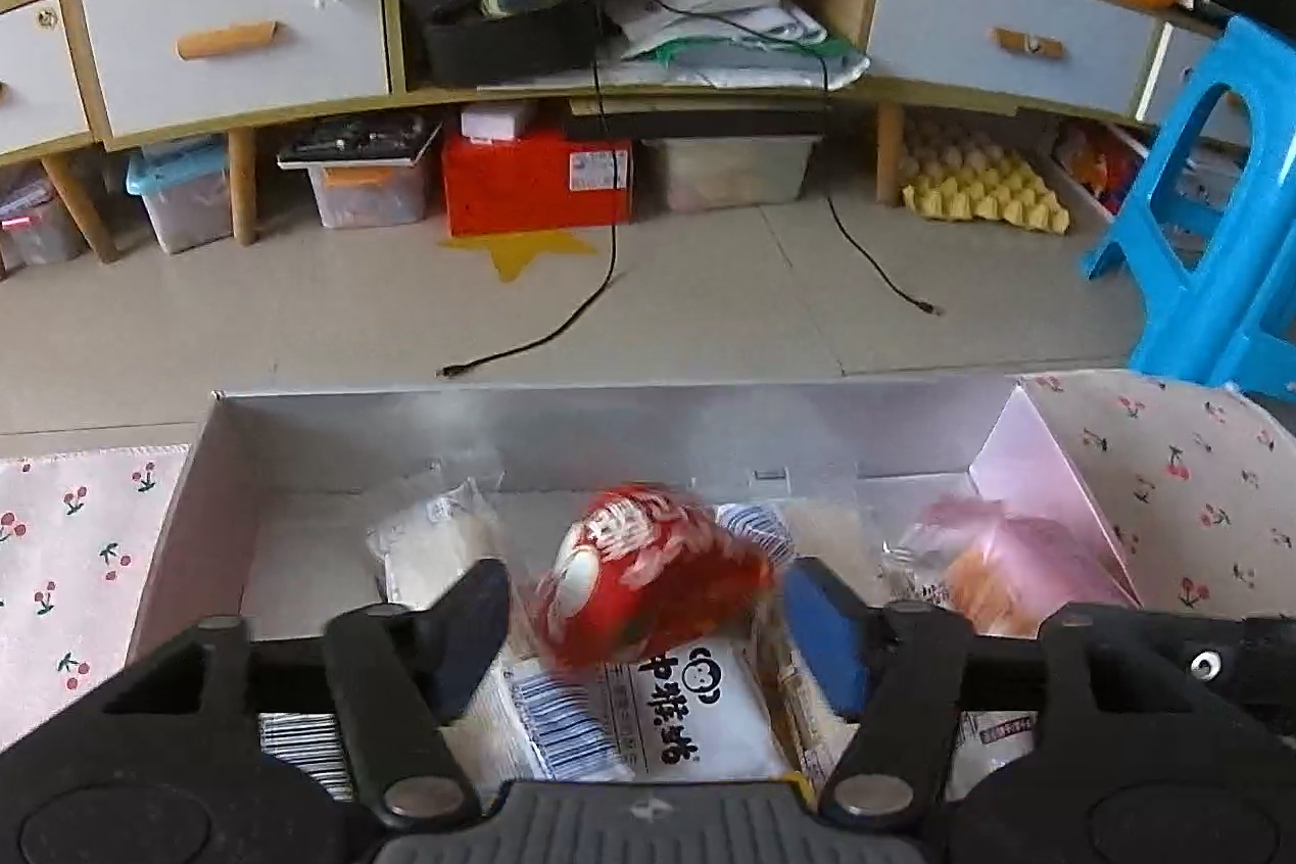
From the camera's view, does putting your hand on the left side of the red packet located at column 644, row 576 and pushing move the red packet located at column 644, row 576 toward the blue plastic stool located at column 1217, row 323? Yes.
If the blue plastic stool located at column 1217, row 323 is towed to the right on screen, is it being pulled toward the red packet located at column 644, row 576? No.
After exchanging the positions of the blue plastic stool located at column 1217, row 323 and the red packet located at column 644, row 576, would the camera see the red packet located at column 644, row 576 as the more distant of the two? Yes.
